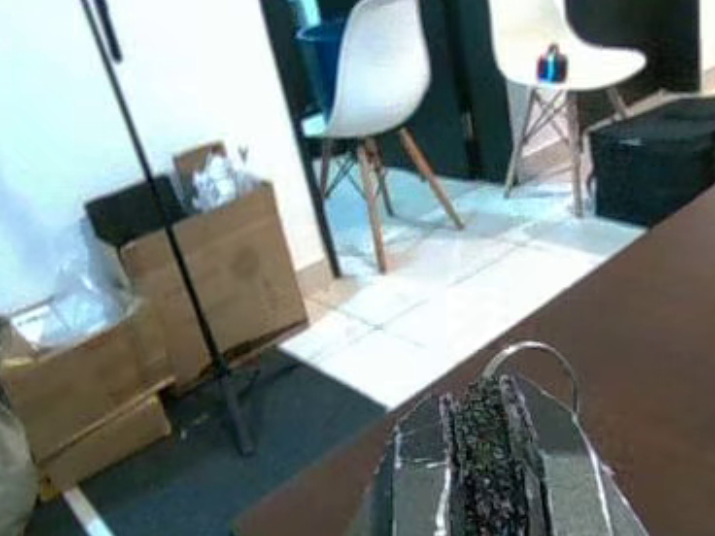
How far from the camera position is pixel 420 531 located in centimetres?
7.4

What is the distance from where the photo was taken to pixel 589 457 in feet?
0.266

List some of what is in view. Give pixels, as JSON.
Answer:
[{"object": "thin wire key ring", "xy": [531, 362]}]

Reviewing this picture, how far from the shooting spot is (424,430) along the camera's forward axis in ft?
0.285

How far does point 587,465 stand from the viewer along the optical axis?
80 mm

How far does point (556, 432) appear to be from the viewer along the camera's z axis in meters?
0.085
